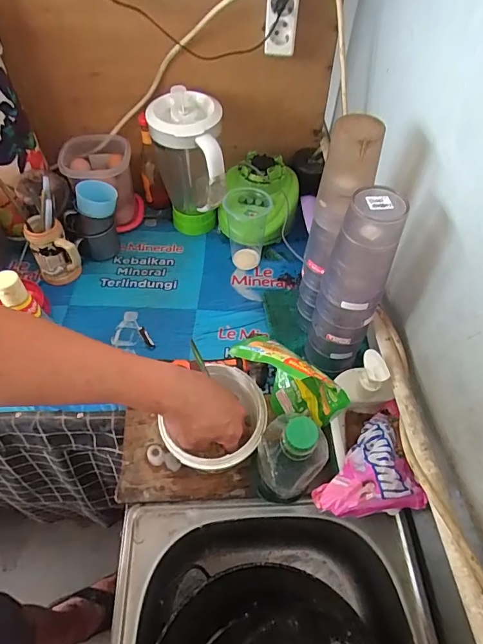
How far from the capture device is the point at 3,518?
1.225 m

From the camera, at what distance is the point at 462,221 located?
0.457 meters

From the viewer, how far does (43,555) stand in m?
1.220

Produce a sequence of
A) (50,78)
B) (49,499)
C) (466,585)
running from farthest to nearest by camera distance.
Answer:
(49,499)
(50,78)
(466,585)

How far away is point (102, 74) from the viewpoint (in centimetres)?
80.4

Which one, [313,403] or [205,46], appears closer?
[313,403]

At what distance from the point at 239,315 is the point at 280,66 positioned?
0.468 metres

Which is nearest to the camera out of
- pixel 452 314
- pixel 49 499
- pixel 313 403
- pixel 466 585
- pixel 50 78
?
pixel 466 585

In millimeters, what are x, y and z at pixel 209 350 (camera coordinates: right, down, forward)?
(-57, 51, 739)

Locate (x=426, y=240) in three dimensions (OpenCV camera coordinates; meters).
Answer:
(0.241, -0.106, 0.538)

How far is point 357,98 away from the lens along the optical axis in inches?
30.16

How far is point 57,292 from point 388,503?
2.251ft

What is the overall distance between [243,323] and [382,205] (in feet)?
1.222

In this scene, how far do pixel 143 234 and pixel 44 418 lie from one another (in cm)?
46.2

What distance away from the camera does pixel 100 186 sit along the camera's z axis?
790 millimetres

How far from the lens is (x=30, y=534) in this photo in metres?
1.234

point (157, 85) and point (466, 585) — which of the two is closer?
point (466, 585)

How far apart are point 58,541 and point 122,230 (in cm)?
96.3

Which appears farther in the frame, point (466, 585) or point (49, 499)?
point (49, 499)

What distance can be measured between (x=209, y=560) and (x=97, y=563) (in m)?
0.749

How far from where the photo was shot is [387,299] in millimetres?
631

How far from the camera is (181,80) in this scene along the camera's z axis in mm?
791

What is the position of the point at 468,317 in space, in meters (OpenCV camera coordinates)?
(0.249, -0.005, 0.453)
